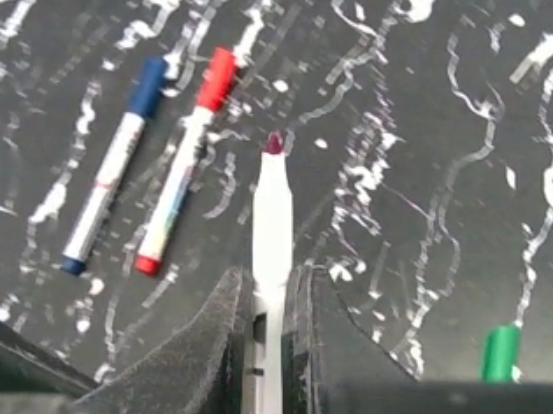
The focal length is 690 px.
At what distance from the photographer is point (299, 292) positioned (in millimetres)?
125

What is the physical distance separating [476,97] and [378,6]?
8.8cm

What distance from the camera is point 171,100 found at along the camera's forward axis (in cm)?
42.4

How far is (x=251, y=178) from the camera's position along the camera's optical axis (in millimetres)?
382

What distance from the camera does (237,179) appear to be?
38.4cm

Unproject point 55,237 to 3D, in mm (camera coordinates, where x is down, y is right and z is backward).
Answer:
(18, -129, -410)

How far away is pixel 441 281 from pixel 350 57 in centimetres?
14.4

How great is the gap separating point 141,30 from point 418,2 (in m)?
0.18

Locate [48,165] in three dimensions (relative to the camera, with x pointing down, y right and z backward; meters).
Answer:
(-0.026, -0.141, -0.435)

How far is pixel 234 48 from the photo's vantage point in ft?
1.39

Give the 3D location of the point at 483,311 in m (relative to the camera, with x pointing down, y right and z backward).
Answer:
(0.048, 0.095, -0.311)

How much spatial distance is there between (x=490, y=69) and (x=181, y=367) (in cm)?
31.3

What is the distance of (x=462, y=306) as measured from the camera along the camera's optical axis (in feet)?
1.03

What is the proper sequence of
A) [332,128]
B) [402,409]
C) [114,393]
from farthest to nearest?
[332,128] > [114,393] > [402,409]

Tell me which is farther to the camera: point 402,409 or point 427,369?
point 427,369

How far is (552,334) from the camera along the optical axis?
297mm

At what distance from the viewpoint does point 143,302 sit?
1.222ft

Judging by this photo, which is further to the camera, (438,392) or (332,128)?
(332,128)

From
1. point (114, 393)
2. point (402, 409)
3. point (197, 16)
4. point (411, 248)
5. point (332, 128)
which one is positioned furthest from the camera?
point (197, 16)

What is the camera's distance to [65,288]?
39.3cm

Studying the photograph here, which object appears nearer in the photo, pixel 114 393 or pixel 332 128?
pixel 114 393

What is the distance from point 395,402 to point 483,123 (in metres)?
0.34

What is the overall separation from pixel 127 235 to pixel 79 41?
0.16 meters
